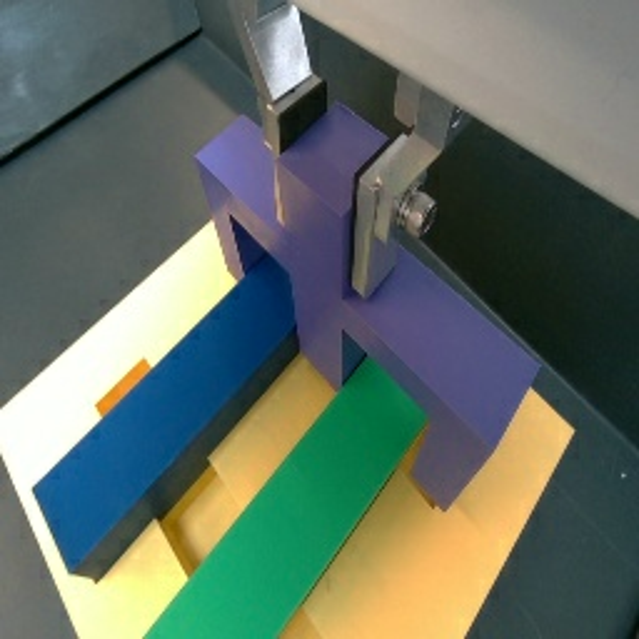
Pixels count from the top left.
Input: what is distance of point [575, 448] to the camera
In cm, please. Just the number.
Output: 26.2
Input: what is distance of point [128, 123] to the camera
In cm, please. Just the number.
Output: 38.6
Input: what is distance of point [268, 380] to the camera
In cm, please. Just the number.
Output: 21.6
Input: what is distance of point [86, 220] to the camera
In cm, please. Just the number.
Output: 33.9
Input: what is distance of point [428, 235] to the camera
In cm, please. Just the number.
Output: 32.2
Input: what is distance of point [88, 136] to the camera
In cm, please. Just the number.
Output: 38.0
